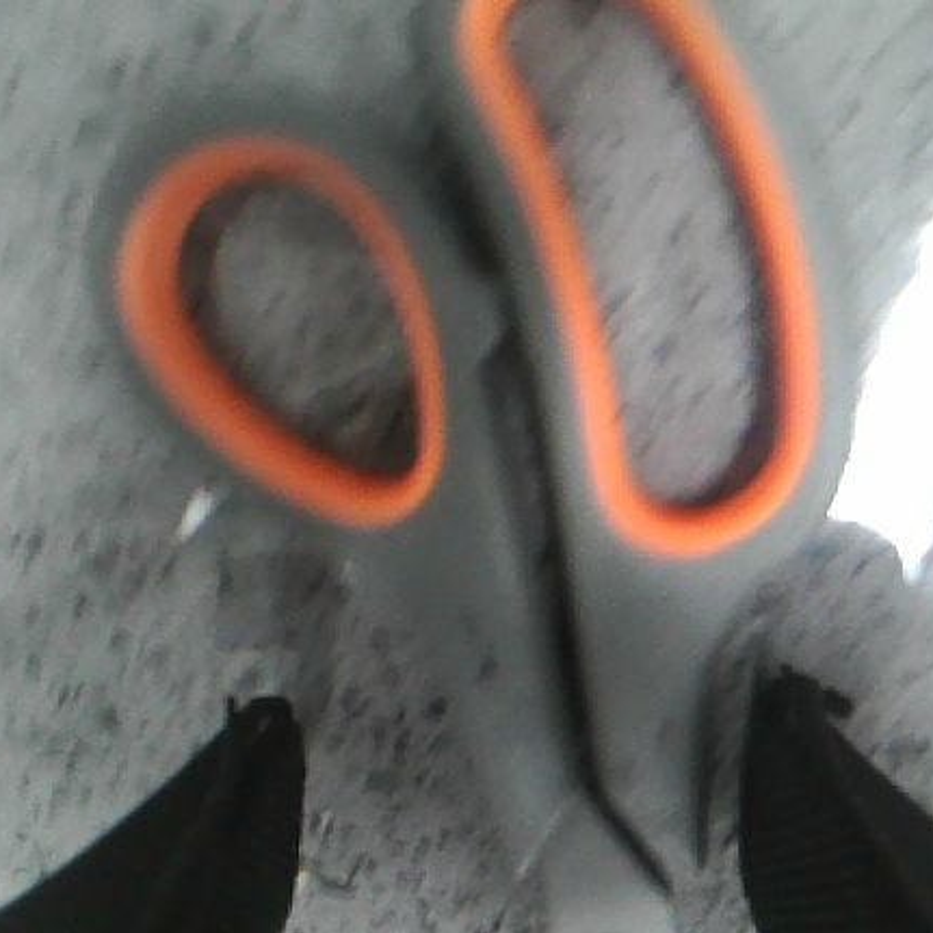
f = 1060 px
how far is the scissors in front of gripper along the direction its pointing 7 millimetres
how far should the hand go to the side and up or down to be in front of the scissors 6 millimetres to the right, 9 millimetres up
